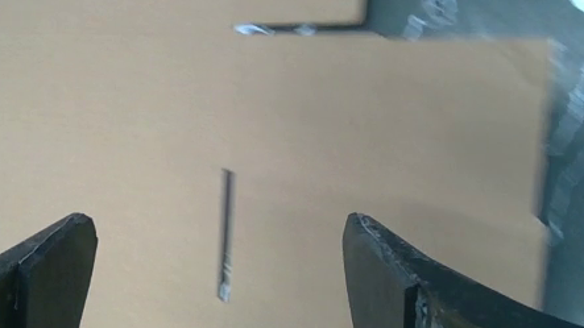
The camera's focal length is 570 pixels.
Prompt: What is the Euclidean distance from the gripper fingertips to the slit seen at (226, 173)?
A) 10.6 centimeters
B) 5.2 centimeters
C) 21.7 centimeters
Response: A

